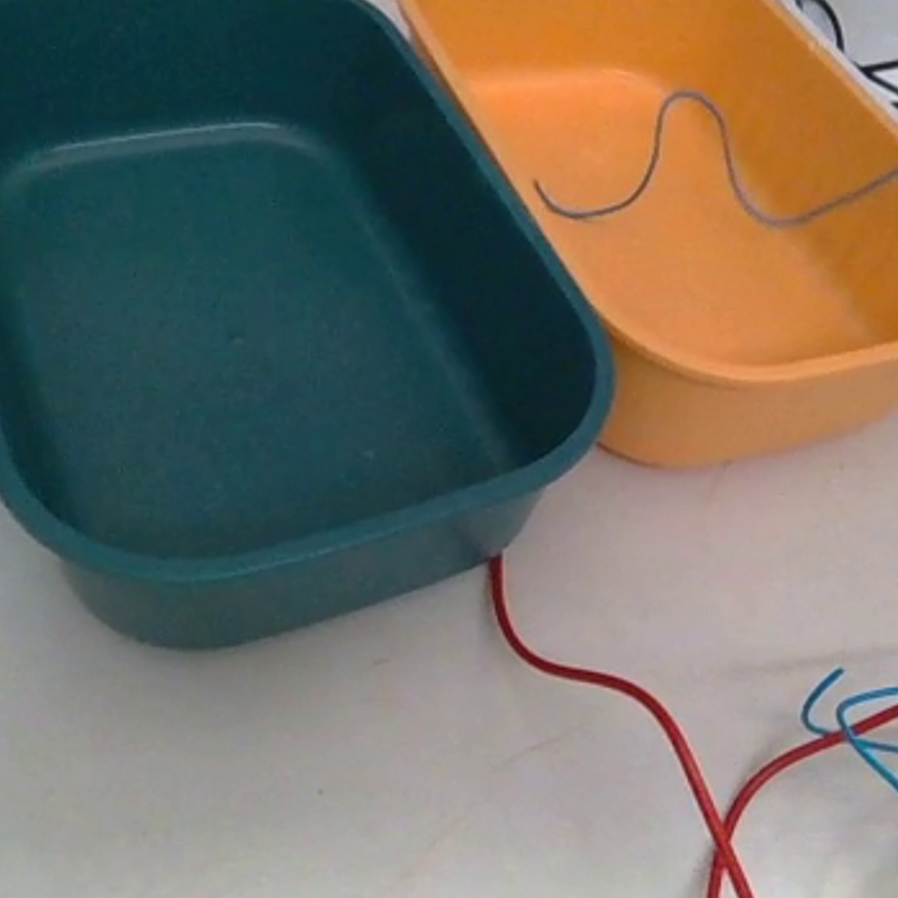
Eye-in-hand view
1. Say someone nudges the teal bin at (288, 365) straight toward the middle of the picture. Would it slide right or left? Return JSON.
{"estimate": "right"}
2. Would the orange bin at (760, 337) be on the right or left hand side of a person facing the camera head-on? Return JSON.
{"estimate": "left"}
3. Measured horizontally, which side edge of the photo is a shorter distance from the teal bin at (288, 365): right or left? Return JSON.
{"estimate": "left"}
